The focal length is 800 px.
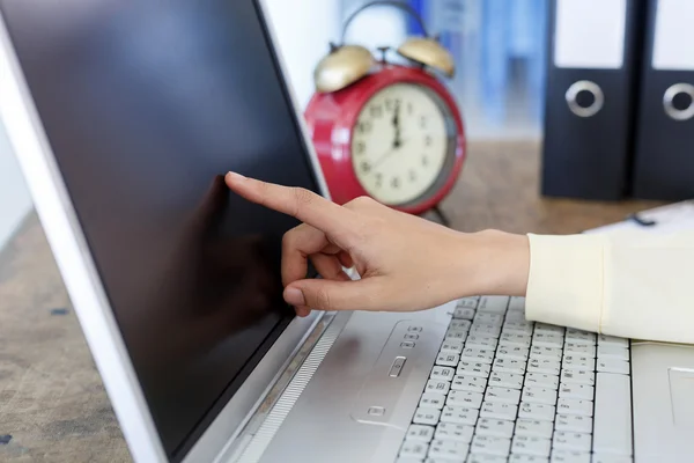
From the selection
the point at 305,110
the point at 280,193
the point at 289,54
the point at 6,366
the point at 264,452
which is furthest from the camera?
the point at 289,54

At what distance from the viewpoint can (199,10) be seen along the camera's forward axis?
592 mm

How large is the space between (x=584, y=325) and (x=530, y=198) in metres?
0.45

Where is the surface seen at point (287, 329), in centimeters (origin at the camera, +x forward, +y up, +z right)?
(62, -8, -5)

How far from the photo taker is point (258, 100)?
654 mm

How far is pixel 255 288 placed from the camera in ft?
1.94

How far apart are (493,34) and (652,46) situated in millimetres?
537

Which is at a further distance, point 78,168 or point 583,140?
point 583,140

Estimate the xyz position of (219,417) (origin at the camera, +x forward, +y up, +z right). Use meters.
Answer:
(0.50, -0.12, -0.08)

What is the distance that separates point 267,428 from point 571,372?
217 mm

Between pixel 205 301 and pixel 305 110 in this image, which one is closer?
pixel 205 301

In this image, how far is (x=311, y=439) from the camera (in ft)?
1.63

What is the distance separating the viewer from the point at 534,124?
1.45 m

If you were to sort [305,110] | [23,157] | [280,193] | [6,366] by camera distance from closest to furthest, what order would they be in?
[23,157]
[280,193]
[6,366]
[305,110]

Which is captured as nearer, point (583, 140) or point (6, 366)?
point (6, 366)

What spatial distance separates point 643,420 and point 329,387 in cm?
21

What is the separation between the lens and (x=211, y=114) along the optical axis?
576 mm

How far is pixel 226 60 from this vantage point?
2.02 feet

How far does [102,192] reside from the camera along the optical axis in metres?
0.44

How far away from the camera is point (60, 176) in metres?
0.41

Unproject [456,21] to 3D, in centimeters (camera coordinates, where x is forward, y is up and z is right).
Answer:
(147, 39, 20)

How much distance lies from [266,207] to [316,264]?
0.26ft

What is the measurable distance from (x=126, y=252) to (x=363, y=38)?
3.82ft
